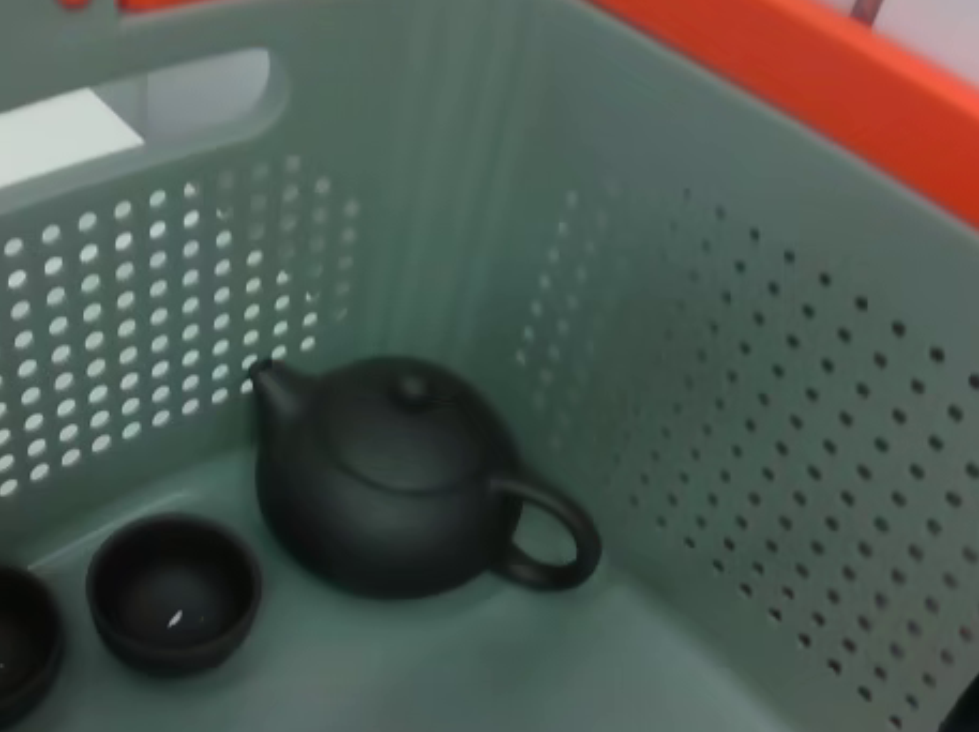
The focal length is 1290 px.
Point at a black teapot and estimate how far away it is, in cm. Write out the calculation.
Pixel: (393, 482)
Opposite edges: (424, 362), (428, 593)
Apparent span = √((428 − 424)² + (593 − 362)²) = 231 px
Actual span ≈ 7.0 cm
Depth = focal length × actual span / apparent span = 1290 × 7.0 / 231 = 39.1 cm
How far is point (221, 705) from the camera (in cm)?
35.9
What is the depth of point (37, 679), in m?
0.341
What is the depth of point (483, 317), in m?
0.404
